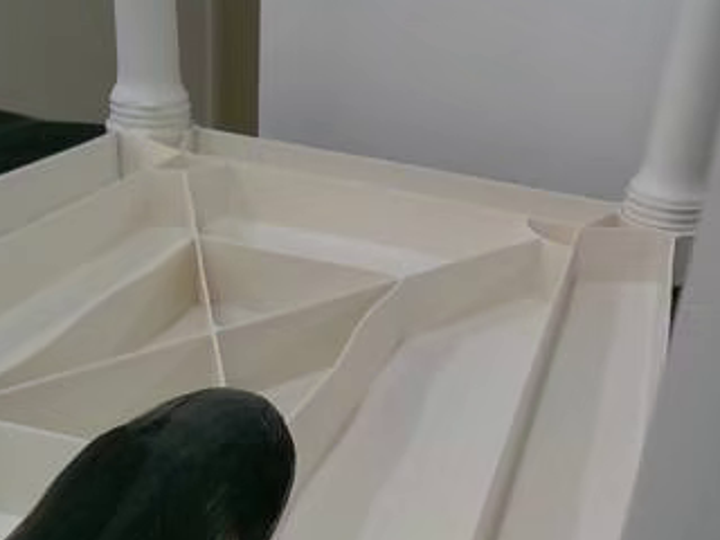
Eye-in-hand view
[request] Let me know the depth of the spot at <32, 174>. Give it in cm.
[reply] About 48.5 centimeters from the camera.
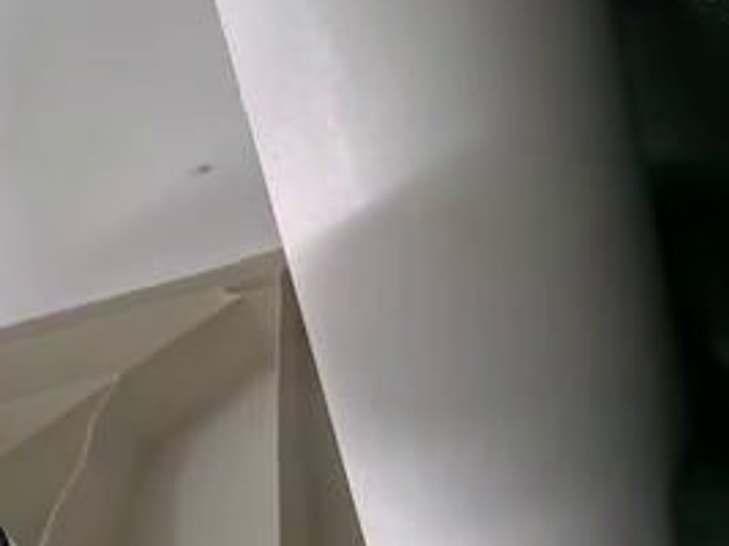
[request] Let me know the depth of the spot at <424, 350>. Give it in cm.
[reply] About 9.3 centimeters from the camera.
